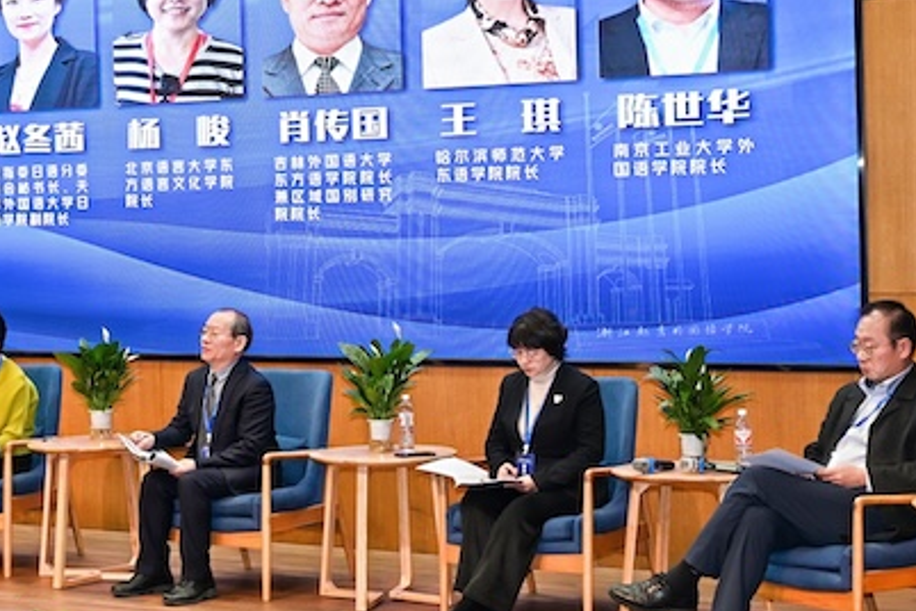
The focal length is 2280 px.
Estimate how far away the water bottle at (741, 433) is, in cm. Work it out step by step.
Edges: (740, 406), (744, 467)
Real size ~ 22.0 cm
Apparent size = sqrt((744 - 740)**2 + (467 - 406)**2) = 61 px
Depth = focal length * real size / apparent size = 2280 * 22.0 / 61 = 822.3 cm
